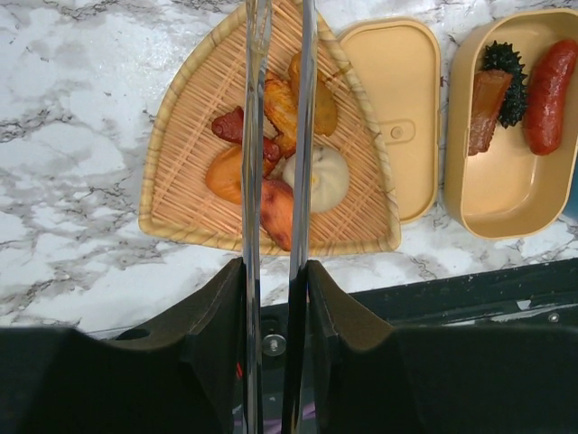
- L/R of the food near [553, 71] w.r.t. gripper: right
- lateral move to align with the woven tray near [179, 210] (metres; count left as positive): 0.095
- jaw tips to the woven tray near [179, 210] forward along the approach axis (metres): 0.131
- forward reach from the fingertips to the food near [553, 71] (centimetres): 20.3
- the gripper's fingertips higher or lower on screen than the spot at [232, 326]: higher
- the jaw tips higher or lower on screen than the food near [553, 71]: lower
